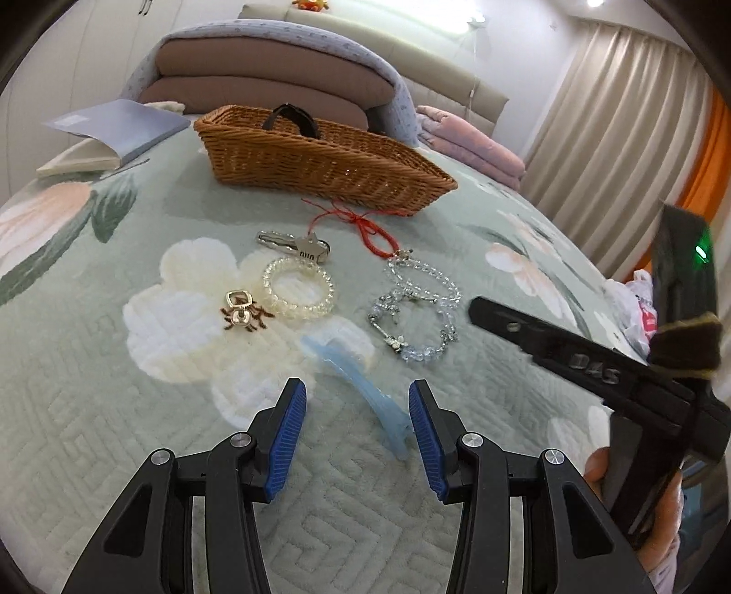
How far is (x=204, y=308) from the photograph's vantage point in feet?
0.447

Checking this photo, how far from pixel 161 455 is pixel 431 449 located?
0.082 meters

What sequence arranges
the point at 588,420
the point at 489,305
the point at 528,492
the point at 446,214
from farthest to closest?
the point at 446,214 → the point at 588,420 → the point at 489,305 → the point at 528,492

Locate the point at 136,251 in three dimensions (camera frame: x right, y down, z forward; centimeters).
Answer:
(-14.9, -4.1, 14.2)

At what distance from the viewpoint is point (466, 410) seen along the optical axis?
15.0cm

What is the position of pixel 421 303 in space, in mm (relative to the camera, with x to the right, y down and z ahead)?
(46, -7, 205)

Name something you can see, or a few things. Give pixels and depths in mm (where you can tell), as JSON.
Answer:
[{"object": "wicker basket", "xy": [320, 160], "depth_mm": 229}, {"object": "pale blue hair clip", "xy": [366, 389], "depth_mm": 138}, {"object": "bed", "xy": [82, 402]}]

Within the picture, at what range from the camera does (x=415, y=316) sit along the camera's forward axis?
0.192 metres

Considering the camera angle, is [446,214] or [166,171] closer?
[166,171]

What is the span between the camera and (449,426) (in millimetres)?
84

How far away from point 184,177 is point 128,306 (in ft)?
0.609

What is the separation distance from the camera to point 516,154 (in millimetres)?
1872

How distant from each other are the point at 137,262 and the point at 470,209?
1.699 feet

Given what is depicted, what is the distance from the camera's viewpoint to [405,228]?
293 mm

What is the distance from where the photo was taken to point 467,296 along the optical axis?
0.238 metres

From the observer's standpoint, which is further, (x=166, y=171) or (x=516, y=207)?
(x=516, y=207)

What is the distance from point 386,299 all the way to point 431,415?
112 mm

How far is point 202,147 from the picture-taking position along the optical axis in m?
0.299
